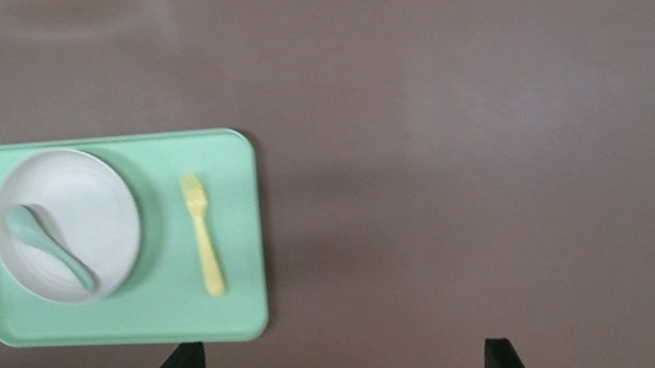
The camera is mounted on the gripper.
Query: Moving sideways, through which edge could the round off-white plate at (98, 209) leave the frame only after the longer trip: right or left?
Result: Right
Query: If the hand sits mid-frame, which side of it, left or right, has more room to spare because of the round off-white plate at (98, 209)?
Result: Right
